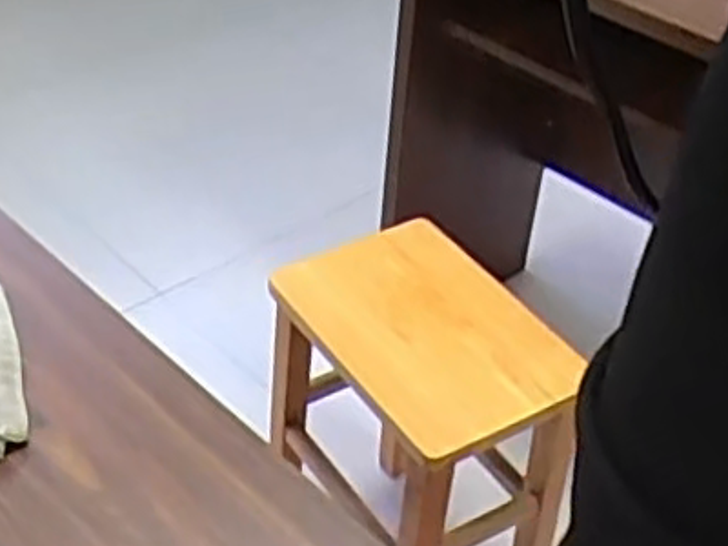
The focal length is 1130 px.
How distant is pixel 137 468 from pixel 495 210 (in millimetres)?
1290

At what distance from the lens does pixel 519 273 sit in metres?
2.054

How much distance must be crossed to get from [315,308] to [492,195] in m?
0.702

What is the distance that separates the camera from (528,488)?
51.70 inches

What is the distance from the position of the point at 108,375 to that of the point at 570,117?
3.861 ft

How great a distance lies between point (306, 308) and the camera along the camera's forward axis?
1.271 m

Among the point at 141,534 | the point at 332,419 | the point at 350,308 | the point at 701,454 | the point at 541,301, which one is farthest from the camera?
the point at 541,301

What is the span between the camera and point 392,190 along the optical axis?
1.735 metres

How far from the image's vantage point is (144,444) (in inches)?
27.81

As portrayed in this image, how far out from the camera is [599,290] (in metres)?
2.089

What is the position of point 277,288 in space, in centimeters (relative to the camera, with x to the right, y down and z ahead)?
(-9.8, 1.8, 128.0)

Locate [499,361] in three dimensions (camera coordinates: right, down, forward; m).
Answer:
(0.144, 0.095, 1.222)

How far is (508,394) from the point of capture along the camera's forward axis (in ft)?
3.860

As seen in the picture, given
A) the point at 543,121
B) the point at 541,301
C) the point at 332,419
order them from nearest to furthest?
the point at 332,419, the point at 543,121, the point at 541,301

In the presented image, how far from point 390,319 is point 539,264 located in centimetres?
84.1

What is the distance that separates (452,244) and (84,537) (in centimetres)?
75.1

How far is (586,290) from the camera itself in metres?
2.086

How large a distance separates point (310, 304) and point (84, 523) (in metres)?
0.625

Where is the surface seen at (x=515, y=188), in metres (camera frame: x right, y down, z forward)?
(0.251, -0.140, 1.903)

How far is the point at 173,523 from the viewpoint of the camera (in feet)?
2.173

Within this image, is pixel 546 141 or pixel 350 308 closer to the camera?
pixel 350 308

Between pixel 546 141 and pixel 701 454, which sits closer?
pixel 701 454

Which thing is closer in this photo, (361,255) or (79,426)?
(79,426)
